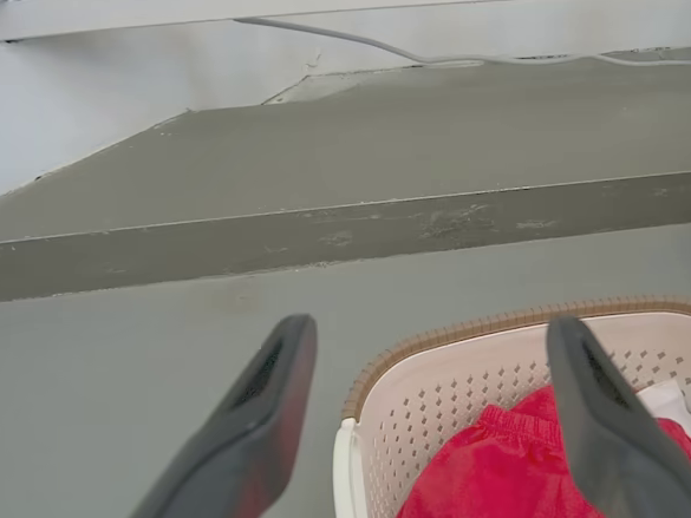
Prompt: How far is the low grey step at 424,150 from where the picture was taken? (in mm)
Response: Roughly 678 millimetres.

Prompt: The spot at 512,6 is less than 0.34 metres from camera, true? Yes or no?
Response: no

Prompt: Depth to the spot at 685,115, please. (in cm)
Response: I'd estimate 68.8 centimetres.

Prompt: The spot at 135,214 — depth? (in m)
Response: Estimated at 0.634 metres.

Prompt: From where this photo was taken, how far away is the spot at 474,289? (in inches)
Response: I'd say 23.7 inches.

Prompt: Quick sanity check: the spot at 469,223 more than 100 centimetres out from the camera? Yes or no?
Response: no

